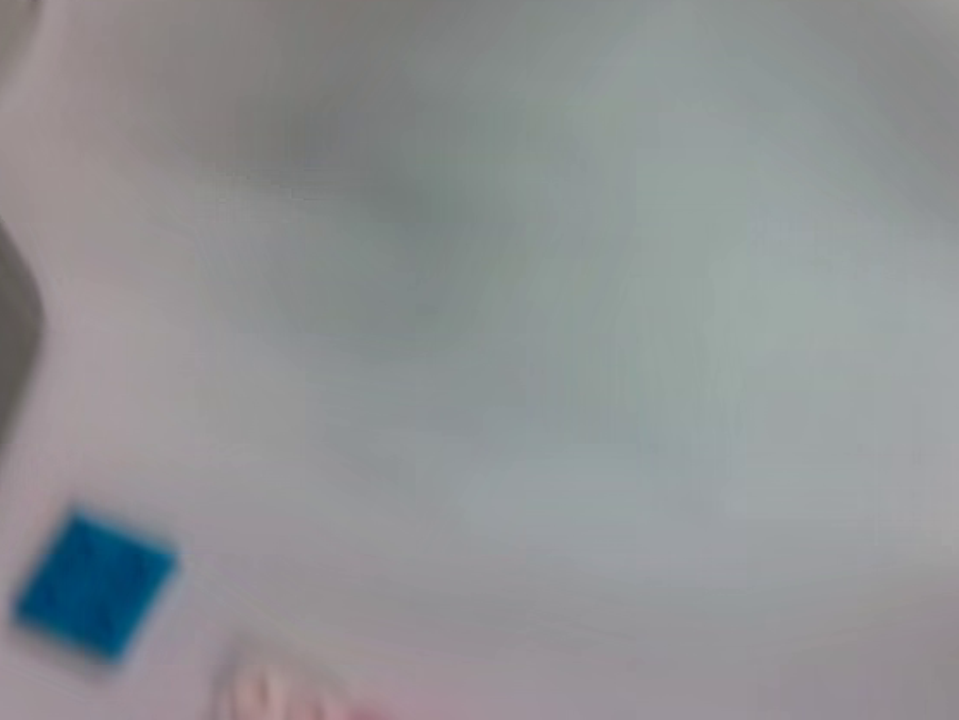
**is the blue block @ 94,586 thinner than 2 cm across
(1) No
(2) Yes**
1

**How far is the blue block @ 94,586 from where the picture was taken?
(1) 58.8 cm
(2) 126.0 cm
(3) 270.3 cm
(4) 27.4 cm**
4

